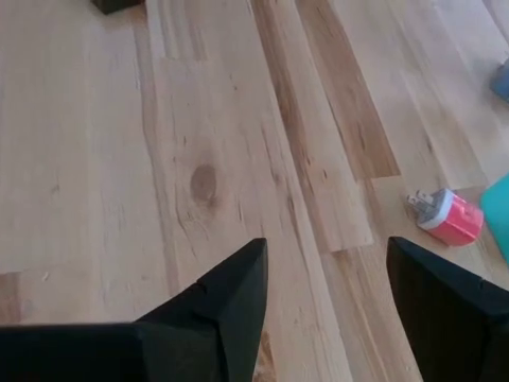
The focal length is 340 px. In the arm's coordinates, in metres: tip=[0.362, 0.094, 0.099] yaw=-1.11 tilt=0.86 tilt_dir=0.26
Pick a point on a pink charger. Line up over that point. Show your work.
Pink charger: at (449, 215)
Going straight down, the gripper lands at: (277, 304)
Offset right in the picture: about 0.114 m
Offset up in the picture: about 0.059 m
Picture right, in the arm's axes = (cos(yaw), sin(yaw)) = (cos(-1.11), sin(-1.11)) = (0.445, -0.896)
Picture up, in the arm's axes = (-sin(yaw), cos(yaw)) = (0.896, 0.445)
Move = offset right * picture right + offset up * picture up = 0.114 * (0.445, -0.896) + 0.059 * (0.896, 0.445) = (0.104, -0.076) m
New position = tip + move = (0.362, 0.094) + (0.104, -0.076) = (0.466, 0.018) m
Distance to move = sqrt(0.104^2 + (-0.076)^2) = 0.129 m
Lined up already (within 0.02 m)? 0.129 >= 0.02, so no
